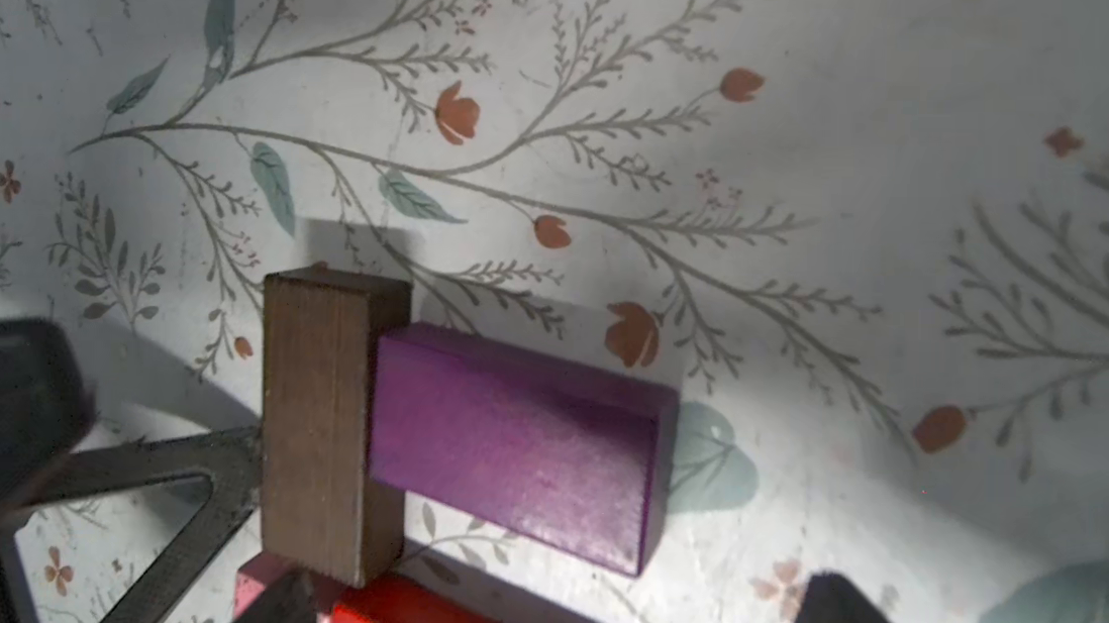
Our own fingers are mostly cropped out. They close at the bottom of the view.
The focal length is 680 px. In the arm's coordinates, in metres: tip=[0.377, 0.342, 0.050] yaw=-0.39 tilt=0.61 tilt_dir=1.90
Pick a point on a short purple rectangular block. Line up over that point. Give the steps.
Short purple rectangular block: at (518, 448)
Spot straight below the gripper: (628, 536)
Offset right in the image ≈ -0.021 m
Offset up in the image ≈ 0.012 m
Image right, in the arm's axes = (cos(yaw), sin(yaw)) = (cos(-0.39), sin(-0.39)) = (0.925, -0.380)
Image up, in the arm's axes = (-sin(yaw), cos(yaw)) = (0.380, 0.925)
Move = offset right × image right + offset up × image up = -0.021 × (0.925, -0.380) + 0.012 × (0.380, 0.925) = (-0.015, 0.019) m
New position = tip + move = (0.377, 0.342) + (-0.015, 0.019) = (0.362, 0.361) m
Distance to move = √((-0.015)² + 0.019²) = 0.024 m
Lined up to begin with (within 0.02 m)? 0.024 ≥ 0.02, so no
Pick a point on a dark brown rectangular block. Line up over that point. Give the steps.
Dark brown rectangular block: at (324, 428)
Spot straight below the gripper: (628, 536)
Offset right in the image ≈ -0.068 m
Offset up in the image ≈ 0.009 m
Image right, in the arm's axes = (cos(yaw), sin(yaw)) = (cos(-0.39), sin(-0.39)) = (0.925, -0.380)
Image up, in the arm's axes = (-sin(yaw), cos(yaw)) = (0.380, 0.925)
Move = offset right × image right + offset up × image up = -0.068 × (0.925, -0.380) + 0.009 × (0.380, 0.925) = (-0.059, 0.034) m
New position = tip + move = (0.377, 0.342) + (-0.059, 0.034) = (0.318, 0.376) m
Distance to move = √((-0.059)² + 0.034²) = 0.068 m
Lined up to begin with (within 0.02 m)? 0.068 ≥ 0.02, so no
